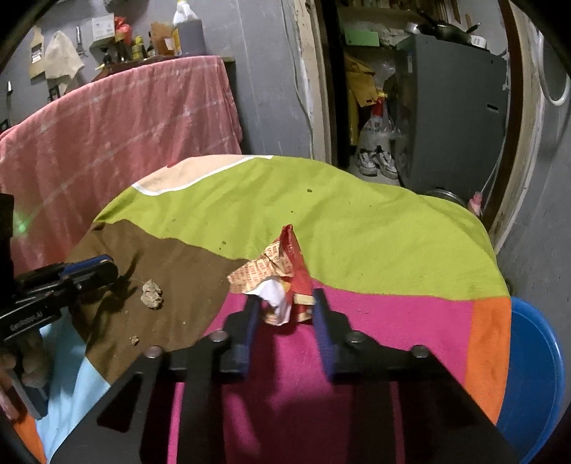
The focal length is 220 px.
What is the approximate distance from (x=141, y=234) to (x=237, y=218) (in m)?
0.128

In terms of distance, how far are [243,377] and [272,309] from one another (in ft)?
0.157

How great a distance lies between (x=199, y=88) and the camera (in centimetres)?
40.5

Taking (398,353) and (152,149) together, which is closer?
(398,353)

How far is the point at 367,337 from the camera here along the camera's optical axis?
76mm

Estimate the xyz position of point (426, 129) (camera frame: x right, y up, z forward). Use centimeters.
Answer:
(60.8, 45.8, 70.0)

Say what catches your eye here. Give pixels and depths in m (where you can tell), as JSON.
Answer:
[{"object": "blue bin", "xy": [532, 374]}, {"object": "pink draped cloth", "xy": [125, 117], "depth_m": 0.271}]

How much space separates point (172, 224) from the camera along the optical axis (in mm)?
236

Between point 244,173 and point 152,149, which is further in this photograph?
point 152,149

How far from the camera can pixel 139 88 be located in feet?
0.889

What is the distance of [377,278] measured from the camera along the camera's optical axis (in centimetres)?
13.3

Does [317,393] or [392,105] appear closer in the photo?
[317,393]

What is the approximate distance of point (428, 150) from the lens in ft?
2.484

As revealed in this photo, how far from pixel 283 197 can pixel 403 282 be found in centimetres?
15.0

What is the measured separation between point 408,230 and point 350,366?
0.401 ft

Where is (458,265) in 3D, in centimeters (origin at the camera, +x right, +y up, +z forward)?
(11.7, -1.9, 11.1)

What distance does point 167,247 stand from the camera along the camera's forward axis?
0.202 meters

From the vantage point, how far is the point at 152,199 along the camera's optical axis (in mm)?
272
